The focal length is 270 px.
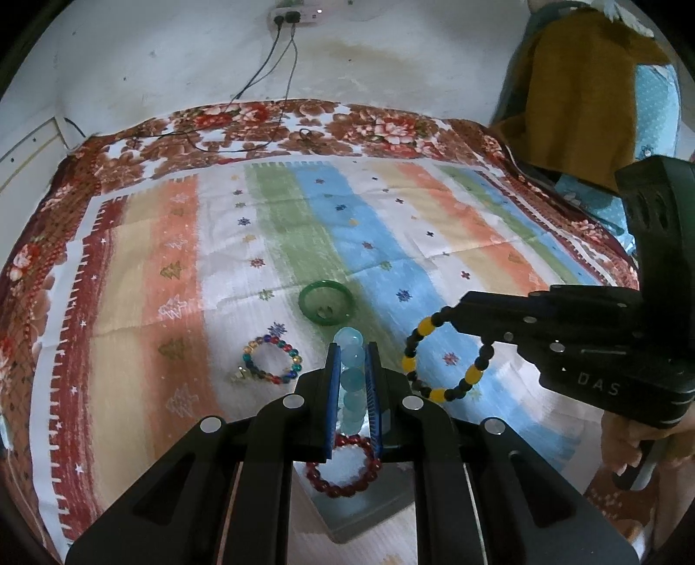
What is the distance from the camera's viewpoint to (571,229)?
757 mm

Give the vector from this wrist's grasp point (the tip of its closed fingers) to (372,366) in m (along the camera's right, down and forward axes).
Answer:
(0.008, -0.004, -0.030)

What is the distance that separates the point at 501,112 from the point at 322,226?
1437mm

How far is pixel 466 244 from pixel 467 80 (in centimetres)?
110.7

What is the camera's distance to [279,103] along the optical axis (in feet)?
2.63

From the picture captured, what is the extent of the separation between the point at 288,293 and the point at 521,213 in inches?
31.88

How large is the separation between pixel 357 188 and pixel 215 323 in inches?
17.09

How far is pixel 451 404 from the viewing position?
0.28 meters

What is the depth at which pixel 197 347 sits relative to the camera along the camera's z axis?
0.27m

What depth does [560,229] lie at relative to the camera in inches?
29.21

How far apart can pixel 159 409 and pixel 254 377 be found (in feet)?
0.39

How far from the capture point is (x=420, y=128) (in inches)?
36.29

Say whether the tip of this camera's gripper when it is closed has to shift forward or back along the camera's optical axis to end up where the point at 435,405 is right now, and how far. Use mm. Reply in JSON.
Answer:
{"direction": "back", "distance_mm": 56}

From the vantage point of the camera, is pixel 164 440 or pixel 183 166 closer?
pixel 164 440

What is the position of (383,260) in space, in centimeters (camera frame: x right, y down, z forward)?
(5.2, -4.3, 43.6)

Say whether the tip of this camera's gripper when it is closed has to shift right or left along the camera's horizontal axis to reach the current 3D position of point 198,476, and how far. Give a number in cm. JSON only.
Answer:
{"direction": "left", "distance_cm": 3.7}

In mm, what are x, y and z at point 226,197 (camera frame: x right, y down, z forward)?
(-253, -181, 478)

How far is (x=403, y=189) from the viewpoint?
2.076ft

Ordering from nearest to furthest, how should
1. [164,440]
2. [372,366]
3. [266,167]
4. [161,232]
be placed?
[372,366], [164,440], [161,232], [266,167]

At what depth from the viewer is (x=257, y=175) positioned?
1.812 ft

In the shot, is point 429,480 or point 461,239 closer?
point 429,480

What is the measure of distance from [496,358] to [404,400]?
1.088ft

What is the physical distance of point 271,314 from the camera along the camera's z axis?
32.8cm

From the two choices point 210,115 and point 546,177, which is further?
point 546,177

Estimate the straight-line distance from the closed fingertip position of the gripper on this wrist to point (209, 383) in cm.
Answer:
20.6

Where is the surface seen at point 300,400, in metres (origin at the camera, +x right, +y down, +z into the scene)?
(-0.016, 0.036, 0.078)

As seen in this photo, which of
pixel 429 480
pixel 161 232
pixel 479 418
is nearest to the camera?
pixel 429 480
